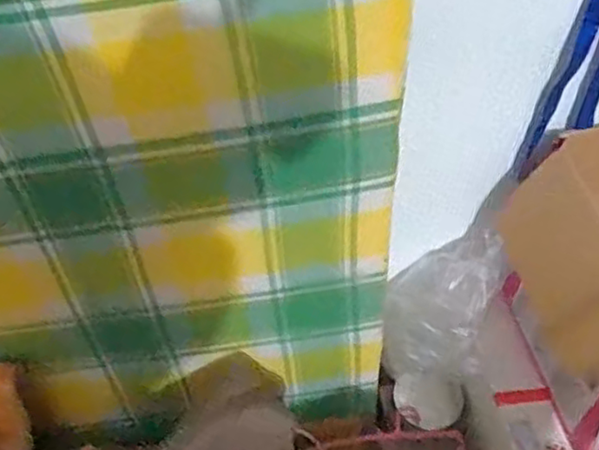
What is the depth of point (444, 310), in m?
0.515
